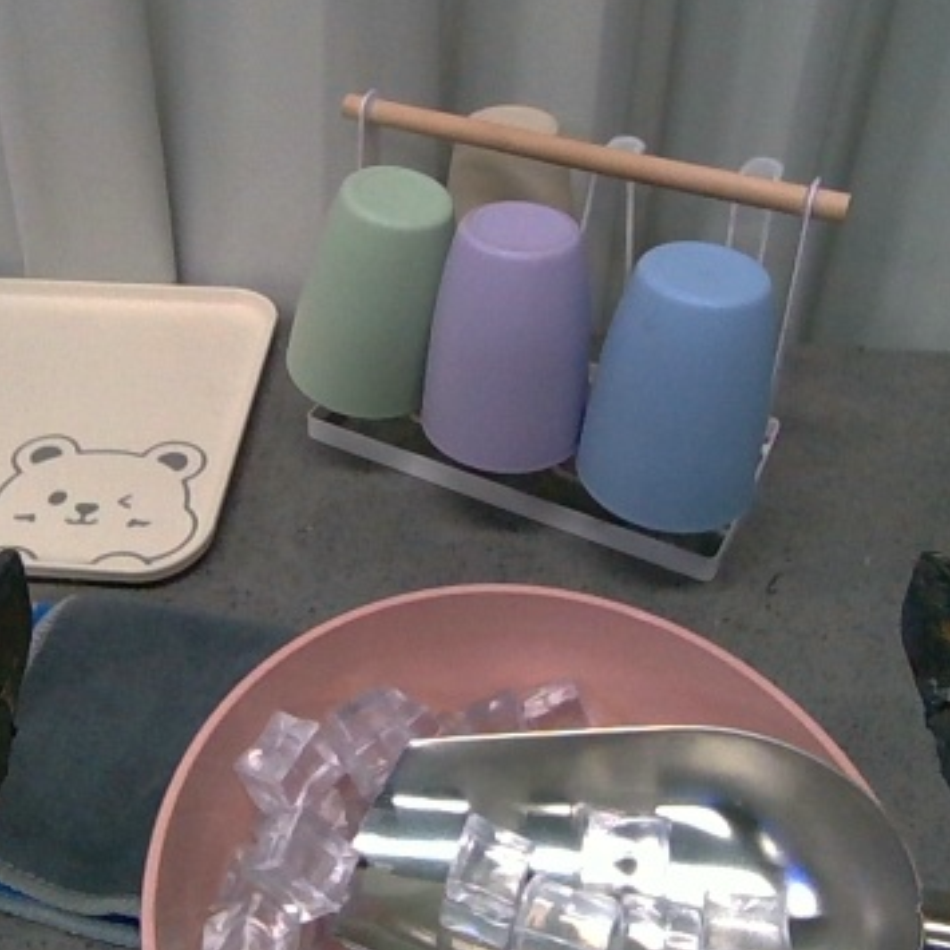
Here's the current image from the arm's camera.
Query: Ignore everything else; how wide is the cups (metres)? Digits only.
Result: 0.068
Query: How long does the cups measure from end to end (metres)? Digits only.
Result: 0.122
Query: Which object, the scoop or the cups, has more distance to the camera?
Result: cups
